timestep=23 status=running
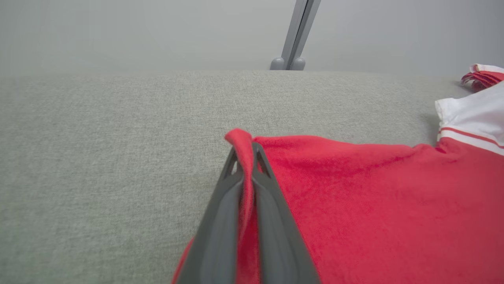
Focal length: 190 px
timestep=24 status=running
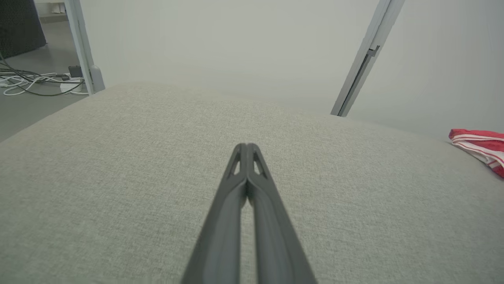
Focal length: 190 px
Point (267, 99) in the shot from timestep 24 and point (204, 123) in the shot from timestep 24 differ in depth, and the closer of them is point (204, 123) in the shot from timestep 24.
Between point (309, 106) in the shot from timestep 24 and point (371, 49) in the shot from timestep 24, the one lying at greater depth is point (309, 106) in the shot from timestep 24.
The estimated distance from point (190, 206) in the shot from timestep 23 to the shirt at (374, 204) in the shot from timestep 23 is 136 millimetres.
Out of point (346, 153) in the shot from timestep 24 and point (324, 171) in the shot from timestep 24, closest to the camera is point (324, 171) in the shot from timestep 24.
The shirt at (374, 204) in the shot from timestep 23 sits 144 millimetres from the camera.
